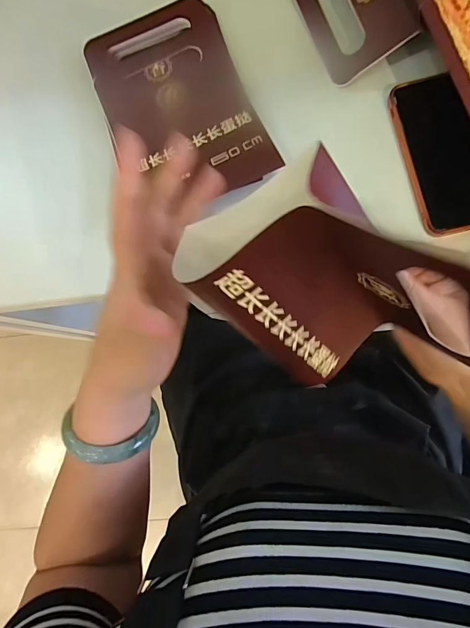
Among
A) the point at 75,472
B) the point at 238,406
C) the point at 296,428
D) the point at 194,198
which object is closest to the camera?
the point at 194,198

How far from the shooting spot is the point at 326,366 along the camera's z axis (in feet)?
0.809

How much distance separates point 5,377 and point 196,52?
128.2 cm

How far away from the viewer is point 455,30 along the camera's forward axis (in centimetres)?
28.6

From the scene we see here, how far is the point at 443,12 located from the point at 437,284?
241 mm

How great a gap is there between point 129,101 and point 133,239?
24.9 cm

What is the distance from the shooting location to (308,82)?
373mm

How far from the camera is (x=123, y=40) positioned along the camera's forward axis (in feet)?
1.303

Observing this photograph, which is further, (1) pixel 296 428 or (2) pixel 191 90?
(1) pixel 296 428

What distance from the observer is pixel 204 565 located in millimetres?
206

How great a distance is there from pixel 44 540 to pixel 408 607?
27.7 centimetres

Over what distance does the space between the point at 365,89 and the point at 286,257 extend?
0.305 meters

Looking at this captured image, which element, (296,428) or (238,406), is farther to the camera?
(238,406)

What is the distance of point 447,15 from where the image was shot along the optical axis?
0.941 feet

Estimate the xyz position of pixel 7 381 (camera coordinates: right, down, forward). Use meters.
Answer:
(-0.806, 0.240, 1.282)

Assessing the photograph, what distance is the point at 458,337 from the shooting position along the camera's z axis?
0.224 metres

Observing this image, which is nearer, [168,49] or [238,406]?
[168,49]

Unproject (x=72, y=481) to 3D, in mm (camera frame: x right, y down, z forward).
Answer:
(-128, 133, 284)

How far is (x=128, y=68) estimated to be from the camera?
38.8 cm

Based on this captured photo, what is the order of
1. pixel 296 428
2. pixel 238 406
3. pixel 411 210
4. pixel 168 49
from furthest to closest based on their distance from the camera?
1. pixel 238 406
2. pixel 296 428
3. pixel 168 49
4. pixel 411 210

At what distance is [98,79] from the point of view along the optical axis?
15.54 inches

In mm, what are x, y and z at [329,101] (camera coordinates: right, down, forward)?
(100, -223, 370)

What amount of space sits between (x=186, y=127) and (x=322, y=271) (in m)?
0.257
